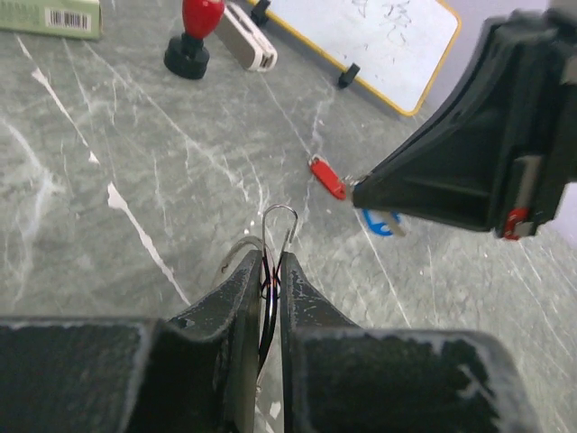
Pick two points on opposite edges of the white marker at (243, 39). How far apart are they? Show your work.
Physical span ≈ 4.6 cm
Endpoints: (229, 51), (258, 28)
Span in the image = √((258 - 229)² + (51 - 28)²) = 37 px
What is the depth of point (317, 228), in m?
0.305
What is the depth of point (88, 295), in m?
0.188
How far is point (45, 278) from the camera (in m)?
0.183
